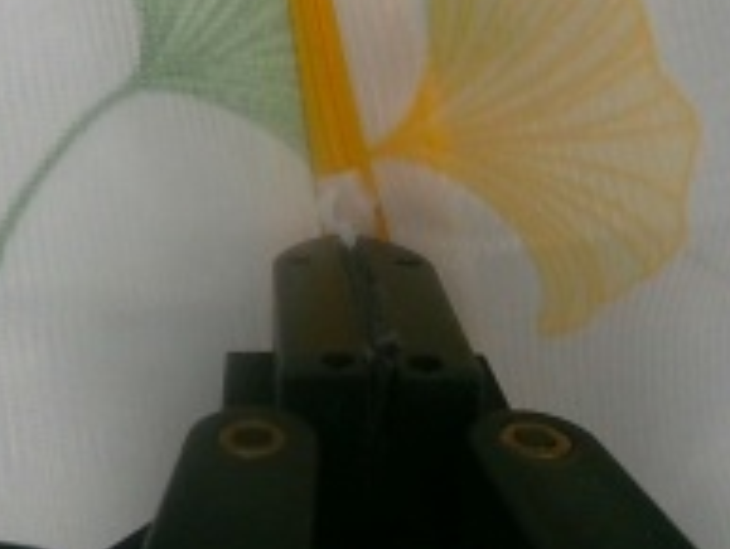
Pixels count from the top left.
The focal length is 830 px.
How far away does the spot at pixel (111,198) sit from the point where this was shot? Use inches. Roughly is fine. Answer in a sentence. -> Measured from the camera, the spot at pixel (111,198) is 5 inches away.
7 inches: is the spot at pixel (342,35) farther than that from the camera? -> no
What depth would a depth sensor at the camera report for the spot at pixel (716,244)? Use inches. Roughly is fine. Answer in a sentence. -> The spot at pixel (716,244) has a depth from the camera of 5 inches.
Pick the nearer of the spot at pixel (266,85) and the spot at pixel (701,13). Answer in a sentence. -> Comparing how far the spot at pixel (266,85) and the spot at pixel (701,13) are from the camera, the nearer is the spot at pixel (266,85).
